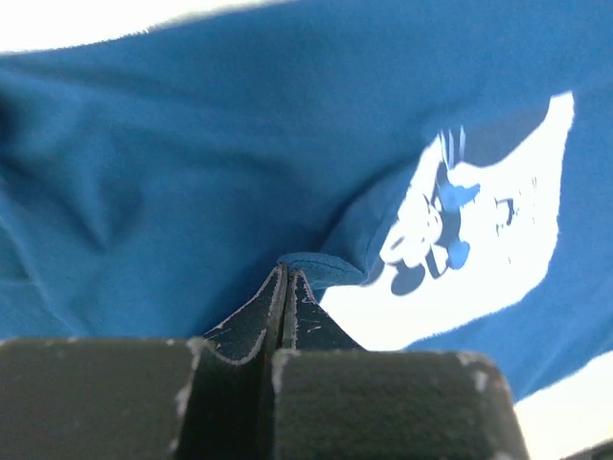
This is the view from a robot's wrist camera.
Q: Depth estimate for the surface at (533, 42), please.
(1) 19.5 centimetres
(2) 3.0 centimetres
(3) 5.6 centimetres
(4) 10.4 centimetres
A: 1
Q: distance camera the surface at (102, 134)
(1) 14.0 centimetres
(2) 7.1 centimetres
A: 1
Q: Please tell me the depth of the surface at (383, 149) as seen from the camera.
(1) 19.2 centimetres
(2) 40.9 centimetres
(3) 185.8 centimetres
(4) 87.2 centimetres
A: 1
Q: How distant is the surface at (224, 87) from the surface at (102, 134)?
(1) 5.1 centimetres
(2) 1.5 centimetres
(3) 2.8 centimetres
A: 1
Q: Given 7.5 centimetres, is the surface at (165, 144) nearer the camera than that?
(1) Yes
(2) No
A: 2
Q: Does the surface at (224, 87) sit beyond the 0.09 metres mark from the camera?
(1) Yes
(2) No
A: 1
